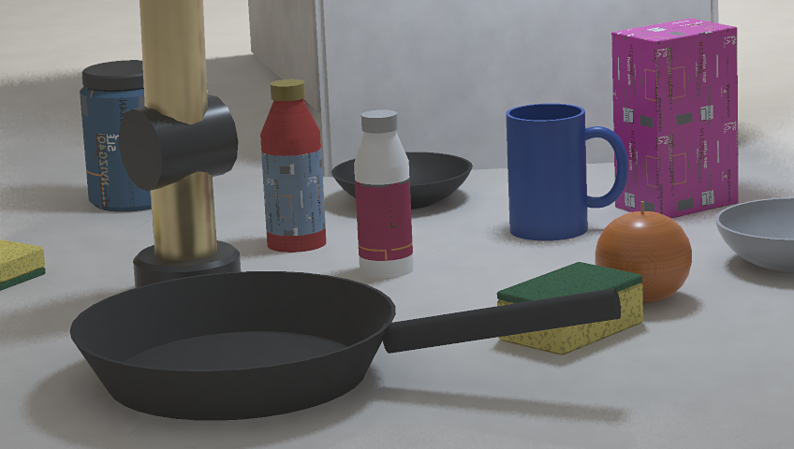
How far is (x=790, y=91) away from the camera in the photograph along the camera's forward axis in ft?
8.50

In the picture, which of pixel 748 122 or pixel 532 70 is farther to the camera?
pixel 748 122

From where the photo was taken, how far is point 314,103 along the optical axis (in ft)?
8.53

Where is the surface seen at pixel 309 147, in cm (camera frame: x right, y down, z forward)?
(-7.6, -6.7, 204.1)

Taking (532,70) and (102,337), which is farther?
(532,70)

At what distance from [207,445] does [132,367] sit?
8.1cm

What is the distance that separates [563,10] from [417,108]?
17.1 cm

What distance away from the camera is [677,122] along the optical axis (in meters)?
2.09

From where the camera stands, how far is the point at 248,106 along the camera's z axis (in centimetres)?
264.3

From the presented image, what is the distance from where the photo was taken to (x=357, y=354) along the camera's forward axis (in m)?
1.67

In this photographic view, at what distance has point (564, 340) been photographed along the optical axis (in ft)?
5.75

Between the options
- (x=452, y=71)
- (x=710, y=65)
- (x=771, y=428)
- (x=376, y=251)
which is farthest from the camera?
(x=452, y=71)

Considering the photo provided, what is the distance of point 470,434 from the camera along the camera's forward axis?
5.265 feet

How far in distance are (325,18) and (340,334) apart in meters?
0.55

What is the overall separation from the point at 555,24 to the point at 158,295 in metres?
0.62

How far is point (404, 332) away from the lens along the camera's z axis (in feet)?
5.56

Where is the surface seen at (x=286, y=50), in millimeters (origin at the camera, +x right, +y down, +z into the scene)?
(-128, -201, 2719)

